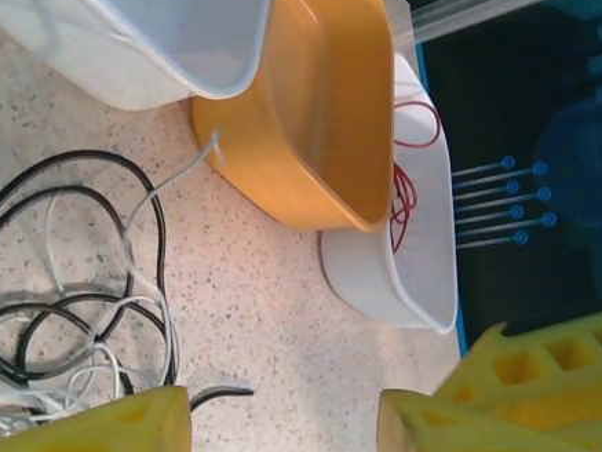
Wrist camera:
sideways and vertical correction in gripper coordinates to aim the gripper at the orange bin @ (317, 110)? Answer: right by 0.027 metres; down by 0.052 metres
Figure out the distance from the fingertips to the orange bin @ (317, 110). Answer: 0.388 metres
